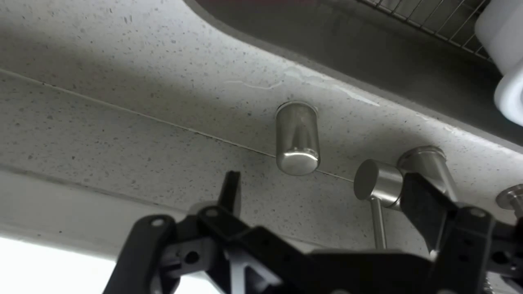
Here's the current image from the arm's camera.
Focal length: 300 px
Input: The steel cap less wide than 6 cm?
Output: yes
Input: length the steel cap please
Output: 7.6 cm
Input: Let me know the depth of the steel cap.
Output: 27.7 cm
Input: Could you work out the distance between the thin lever at (x=378, y=222) and the steel cap at (x=298, y=139)?
Output: 11.0 cm
